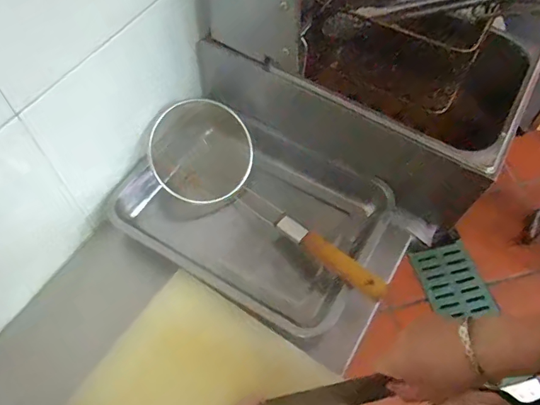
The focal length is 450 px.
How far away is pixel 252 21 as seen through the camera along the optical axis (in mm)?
570

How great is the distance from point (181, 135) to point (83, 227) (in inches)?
7.97

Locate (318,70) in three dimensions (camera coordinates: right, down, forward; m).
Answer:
(0.073, -0.199, 0.675)

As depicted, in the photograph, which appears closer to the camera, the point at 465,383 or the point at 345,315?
the point at 465,383

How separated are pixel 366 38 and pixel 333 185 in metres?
0.215

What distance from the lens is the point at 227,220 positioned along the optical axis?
67.9 cm

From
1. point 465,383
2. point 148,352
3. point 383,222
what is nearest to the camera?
point 465,383

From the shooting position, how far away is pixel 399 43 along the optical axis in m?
0.581

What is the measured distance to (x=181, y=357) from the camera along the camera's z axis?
1.748 ft

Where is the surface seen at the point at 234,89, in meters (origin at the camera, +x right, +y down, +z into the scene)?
(-0.055, -0.177, 0.697)

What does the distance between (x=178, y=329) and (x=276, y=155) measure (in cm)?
30.4

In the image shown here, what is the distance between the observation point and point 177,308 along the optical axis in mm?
550

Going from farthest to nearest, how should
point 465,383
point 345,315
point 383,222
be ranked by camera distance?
point 383,222, point 345,315, point 465,383

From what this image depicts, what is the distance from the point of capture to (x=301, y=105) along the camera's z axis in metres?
0.686

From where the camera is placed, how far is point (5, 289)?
592mm

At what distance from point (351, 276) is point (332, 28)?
341 mm

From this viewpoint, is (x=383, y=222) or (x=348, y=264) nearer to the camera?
(x=348, y=264)

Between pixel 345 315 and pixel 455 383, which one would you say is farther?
pixel 345 315

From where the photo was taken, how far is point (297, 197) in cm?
69.5

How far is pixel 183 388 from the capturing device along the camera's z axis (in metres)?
0.520

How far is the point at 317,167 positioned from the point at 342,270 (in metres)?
0.188

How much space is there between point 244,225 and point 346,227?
0.153 m

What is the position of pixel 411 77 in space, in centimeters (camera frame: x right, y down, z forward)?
(19.1, -16.9, 60.7)
